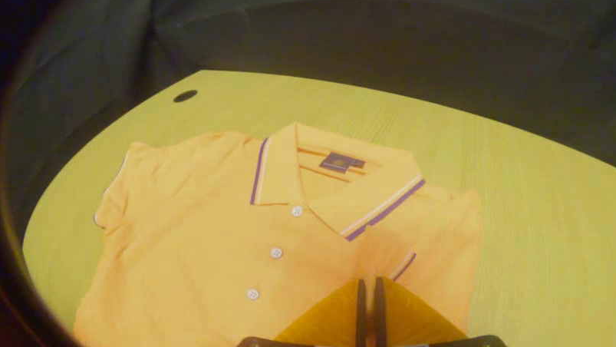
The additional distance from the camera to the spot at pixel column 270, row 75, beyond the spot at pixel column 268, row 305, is 31.0 cm.
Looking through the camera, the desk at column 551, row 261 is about 12.0 cm away.
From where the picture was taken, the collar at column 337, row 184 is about 21.8 cm away.
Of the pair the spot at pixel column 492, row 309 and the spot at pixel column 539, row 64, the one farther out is the spot at pixel column 539, row 64.
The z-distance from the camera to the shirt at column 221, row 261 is 17.8 cm.
